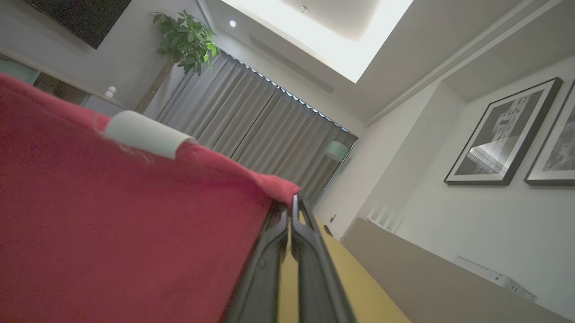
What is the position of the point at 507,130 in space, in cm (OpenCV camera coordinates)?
(114.7, -25.6, 111.1)

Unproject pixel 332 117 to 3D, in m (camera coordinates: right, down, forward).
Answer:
(0.720, -1.010, 3.596)

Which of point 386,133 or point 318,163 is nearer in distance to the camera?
point 386,133

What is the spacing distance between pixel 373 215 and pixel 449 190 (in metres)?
0.495

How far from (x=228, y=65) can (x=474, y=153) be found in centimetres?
362.3

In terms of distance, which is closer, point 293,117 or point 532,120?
point 532,120

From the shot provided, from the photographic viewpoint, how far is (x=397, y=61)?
83.24 inches

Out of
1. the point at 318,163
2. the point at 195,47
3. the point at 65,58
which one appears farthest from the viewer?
the point at 318,163

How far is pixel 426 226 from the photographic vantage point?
1310mm

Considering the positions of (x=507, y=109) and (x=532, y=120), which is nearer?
(x=532, y=120)

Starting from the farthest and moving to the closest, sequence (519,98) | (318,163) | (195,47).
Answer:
(318,163) → (195,47) → (519,98)

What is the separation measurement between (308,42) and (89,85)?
101.48 inches

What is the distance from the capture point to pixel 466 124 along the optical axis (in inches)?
61.19

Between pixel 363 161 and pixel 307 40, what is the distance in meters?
1.768

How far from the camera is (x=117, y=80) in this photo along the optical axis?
8.391 feet

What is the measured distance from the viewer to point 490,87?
1.466m

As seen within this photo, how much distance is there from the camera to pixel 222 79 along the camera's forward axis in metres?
3.648

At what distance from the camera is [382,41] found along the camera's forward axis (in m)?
2.054

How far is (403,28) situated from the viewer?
5.827ft

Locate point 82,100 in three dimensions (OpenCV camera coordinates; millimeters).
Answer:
(-1962, -756, 2038)

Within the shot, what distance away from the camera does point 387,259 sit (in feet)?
3.323

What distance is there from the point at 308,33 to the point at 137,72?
220.6 cm

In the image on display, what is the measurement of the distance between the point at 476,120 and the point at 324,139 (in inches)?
89.42
